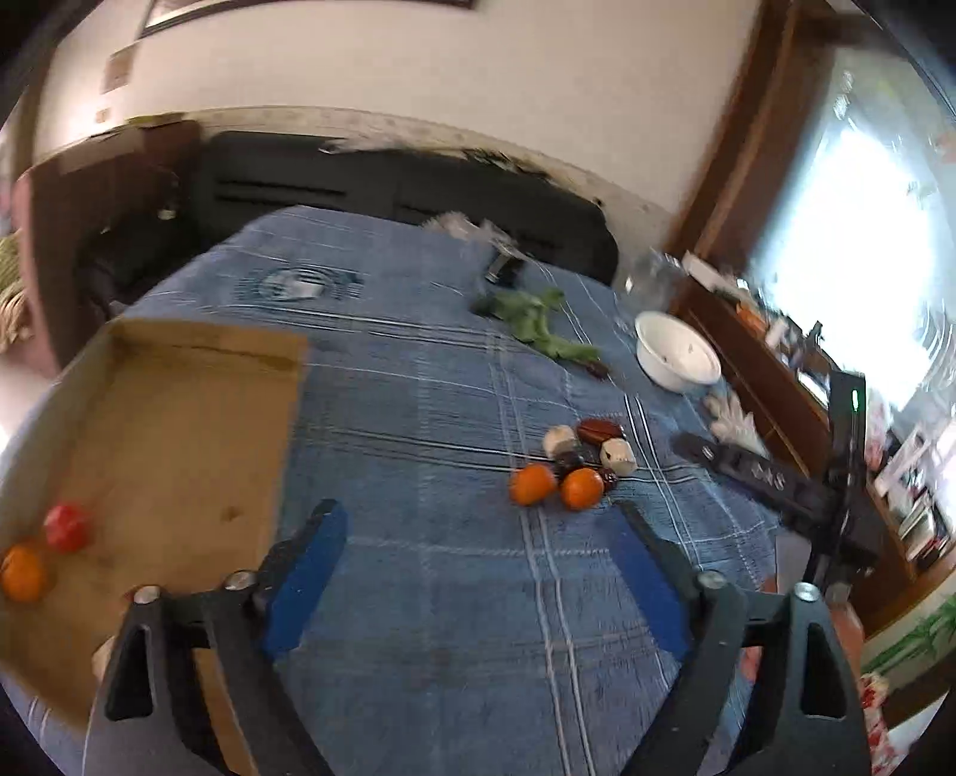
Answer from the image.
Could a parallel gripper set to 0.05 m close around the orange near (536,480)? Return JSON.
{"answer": true}
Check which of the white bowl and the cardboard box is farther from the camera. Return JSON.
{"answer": "white bowl"}
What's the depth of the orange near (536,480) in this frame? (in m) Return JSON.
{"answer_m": 0.250}
